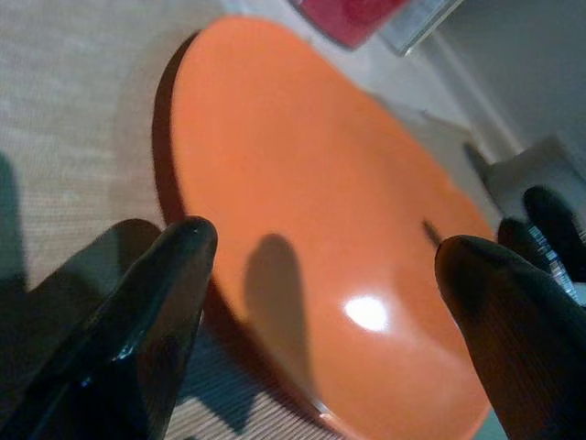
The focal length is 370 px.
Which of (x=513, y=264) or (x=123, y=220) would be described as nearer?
(x=513, y=264)

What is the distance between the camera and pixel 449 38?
1.815 feet

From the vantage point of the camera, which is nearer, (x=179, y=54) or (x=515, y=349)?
(x=515, y=349)

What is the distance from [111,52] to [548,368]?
0.168m

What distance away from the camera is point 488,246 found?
8.5cm

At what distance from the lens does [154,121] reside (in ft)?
0.461

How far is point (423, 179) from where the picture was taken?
0.888ft

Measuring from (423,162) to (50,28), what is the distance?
234 mm

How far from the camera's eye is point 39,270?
91 millimetres

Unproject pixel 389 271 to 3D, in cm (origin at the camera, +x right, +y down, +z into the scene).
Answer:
(4.7, 2.7, 18.7)

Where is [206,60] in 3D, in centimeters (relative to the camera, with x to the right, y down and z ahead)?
(-3.9, -6.8, 15.9)

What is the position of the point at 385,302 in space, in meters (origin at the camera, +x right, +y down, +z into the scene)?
(0.041, 0.039, 0.172)

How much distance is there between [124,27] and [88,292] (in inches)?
4.73

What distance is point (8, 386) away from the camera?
0.253 feet

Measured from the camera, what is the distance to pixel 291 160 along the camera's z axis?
0.590ft

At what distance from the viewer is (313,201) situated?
17.7cm

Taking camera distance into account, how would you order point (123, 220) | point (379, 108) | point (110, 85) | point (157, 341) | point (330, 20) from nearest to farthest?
1. point (157, 341)
2. point (123, 220)
3. point (110, 85)
4. point (379, 108)
5. point (330, 20)

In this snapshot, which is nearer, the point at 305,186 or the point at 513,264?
the point at 513,264

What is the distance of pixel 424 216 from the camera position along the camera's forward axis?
0.822 feet

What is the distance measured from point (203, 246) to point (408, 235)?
0.537 feet

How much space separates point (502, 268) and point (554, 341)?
18 mm

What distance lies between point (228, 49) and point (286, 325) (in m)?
0.129

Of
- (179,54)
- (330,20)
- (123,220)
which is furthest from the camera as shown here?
(330,20)
